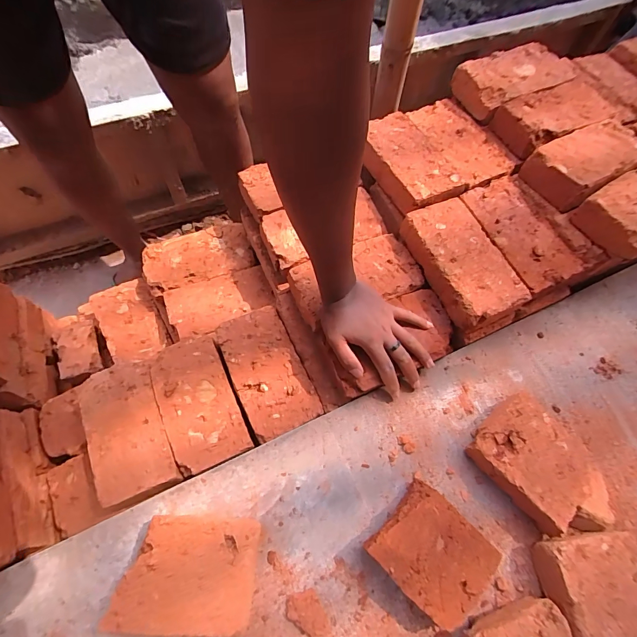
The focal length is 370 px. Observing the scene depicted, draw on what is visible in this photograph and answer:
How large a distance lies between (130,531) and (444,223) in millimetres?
586

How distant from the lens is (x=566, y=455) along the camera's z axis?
0.450 metres

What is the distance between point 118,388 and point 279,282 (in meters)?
0.289

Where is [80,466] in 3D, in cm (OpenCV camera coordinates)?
(-34.7, 21.6, 53.6)

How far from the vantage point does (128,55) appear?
1.305 m

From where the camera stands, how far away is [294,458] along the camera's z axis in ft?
1.596

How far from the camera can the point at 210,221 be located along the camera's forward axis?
1120 millimetres

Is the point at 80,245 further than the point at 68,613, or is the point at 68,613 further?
the point at 80,245

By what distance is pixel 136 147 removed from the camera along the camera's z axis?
2.811 feet

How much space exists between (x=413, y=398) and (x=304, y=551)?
0.241 metres

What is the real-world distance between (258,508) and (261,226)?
1.353 ft

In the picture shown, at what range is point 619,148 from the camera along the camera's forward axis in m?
0.521

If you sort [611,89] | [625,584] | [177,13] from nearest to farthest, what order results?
1. [625,584]
2. [177,13]
3. [611,89]

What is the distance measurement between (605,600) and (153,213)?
115.7 cm

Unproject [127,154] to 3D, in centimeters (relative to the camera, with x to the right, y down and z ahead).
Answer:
(-45.1, -38.8, 86.8)

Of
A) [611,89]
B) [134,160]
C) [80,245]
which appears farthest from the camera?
[80,245]

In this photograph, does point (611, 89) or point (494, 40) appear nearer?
point (611, 89)

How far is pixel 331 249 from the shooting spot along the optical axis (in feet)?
1.296

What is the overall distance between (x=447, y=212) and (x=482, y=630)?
0.512m

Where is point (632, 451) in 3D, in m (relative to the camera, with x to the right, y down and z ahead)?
(0.437, 0.185, 0.512)

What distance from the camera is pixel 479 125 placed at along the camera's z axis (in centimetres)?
60.8

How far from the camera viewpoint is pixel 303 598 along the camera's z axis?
0.411 m

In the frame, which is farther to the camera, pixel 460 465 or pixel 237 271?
pixel 237 271
